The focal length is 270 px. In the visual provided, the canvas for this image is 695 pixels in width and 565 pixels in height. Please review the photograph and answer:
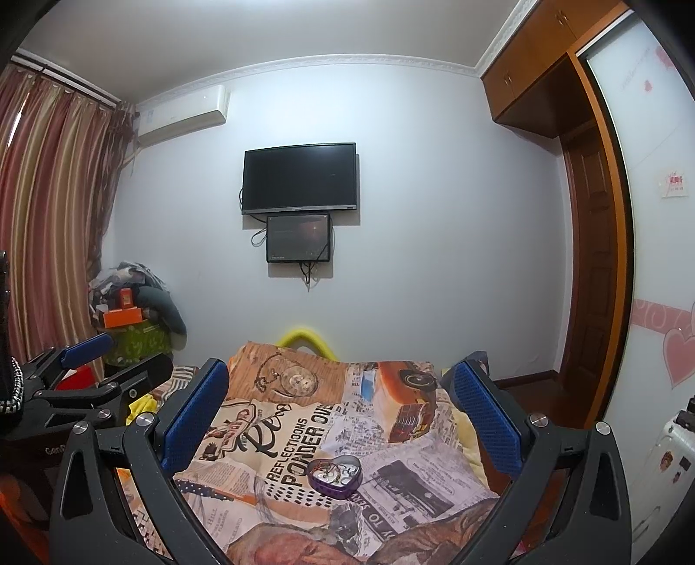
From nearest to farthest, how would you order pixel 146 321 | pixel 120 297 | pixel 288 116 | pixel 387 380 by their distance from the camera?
pixel 387 380 < pixel 120 297 < pixel 146 321 < pixel 288 116

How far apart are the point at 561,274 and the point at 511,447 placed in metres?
2.321

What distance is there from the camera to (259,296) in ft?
5.627

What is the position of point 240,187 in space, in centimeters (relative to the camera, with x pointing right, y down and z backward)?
(-66.8, -67.9, -164.9)

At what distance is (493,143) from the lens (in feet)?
5.023

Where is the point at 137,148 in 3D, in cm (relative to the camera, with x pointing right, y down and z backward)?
(-179.9, -124.3, -164.8)

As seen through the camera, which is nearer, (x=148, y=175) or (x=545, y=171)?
(x=545, y=171)

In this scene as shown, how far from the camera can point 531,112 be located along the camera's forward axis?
1.204 meters

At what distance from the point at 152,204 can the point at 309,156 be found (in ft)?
4.310

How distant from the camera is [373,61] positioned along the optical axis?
150.7 centimetres

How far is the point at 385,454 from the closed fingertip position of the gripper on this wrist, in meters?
0.488

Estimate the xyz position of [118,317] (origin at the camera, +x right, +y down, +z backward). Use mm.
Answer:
(-1368, 182, -1248)

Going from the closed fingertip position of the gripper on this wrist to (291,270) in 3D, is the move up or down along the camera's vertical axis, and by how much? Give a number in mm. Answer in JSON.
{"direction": "up", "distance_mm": 148}

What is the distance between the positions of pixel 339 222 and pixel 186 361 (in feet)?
5.057

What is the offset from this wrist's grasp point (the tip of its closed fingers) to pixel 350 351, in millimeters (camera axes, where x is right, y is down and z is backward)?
(73, 379, -1594)

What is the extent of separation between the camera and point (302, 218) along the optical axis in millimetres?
1575

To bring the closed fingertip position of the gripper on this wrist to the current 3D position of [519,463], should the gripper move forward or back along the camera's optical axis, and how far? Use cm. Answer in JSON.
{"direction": "back", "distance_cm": 7.3}

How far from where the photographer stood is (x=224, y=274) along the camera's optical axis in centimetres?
171.0

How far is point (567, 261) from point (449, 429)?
1.904 meters

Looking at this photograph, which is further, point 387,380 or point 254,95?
point 254,95

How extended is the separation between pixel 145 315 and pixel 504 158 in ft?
9.064

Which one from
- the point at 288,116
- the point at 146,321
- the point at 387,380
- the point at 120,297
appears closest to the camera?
the point at 387,380

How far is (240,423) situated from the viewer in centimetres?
59.5

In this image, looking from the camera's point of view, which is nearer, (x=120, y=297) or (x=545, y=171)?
(x=120, y=297)

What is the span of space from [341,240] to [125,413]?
160.9 cm

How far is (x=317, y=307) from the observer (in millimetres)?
1704

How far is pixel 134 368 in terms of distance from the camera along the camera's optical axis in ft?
0.371
